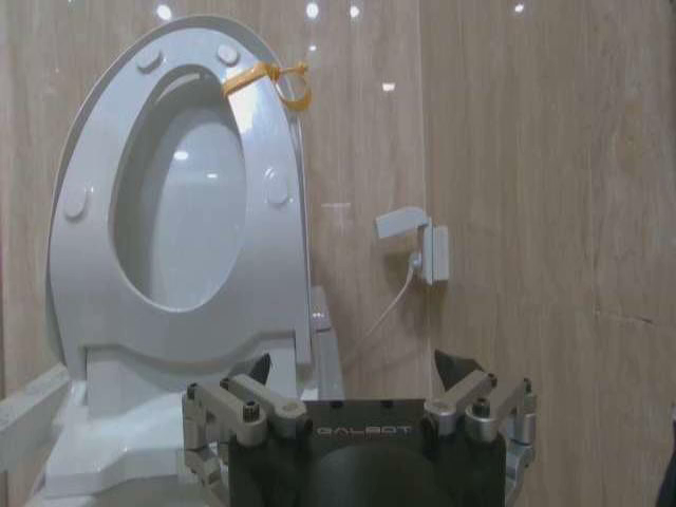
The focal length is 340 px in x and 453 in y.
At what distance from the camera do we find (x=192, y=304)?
0.541 metres

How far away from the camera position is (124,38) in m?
0.833

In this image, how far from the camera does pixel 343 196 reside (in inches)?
33.69

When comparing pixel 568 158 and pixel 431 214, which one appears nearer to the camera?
pixel 568 158

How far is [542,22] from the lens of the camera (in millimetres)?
402

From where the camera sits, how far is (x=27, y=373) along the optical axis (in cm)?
79.1

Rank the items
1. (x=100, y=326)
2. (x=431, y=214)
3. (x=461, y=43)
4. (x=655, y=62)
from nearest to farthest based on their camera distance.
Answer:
1. (x=655, y=62)
2. (x=100, y=326)
3. (x=461, y=43)
4. (x=431, y=214)

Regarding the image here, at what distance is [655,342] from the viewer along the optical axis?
0.269 metres

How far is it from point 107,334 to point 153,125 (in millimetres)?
257

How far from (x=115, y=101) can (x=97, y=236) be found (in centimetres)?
17.2

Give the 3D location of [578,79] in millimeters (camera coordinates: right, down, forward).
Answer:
(247, -137, 348)

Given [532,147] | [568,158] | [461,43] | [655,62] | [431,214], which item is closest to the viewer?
[655,62]

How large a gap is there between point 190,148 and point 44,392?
0.360 metres

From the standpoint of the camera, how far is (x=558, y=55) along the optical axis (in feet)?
1.235

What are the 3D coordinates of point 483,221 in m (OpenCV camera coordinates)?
(0.238, -0.043, 0.561)

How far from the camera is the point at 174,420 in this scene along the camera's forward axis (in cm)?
50.3

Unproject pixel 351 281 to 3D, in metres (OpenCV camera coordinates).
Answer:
(0.028, 0.048, 0.848)

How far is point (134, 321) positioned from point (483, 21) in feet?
2.113

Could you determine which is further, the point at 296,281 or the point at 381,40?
the point at 381,40

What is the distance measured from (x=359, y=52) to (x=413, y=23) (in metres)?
0.152

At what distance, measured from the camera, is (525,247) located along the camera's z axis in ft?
1.465

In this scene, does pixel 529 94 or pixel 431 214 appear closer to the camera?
pixel 529 94

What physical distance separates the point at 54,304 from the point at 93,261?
0.258 feet
